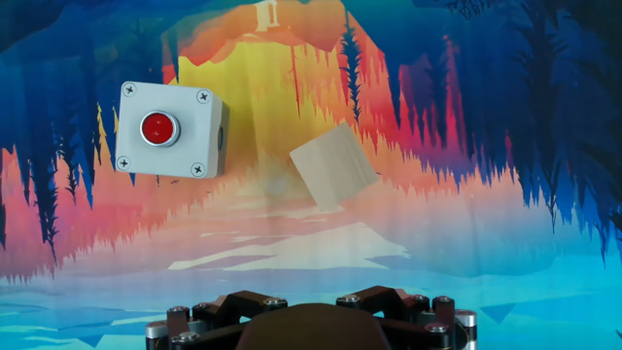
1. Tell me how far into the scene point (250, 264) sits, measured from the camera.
About 0.443 metres.
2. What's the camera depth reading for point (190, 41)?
About 0.437 metres.
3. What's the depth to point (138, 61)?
About 0.437 metres.
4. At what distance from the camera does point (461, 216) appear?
About 0.445 metres.
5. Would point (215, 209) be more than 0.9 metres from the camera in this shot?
No.
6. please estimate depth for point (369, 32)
About 0.439 metres.
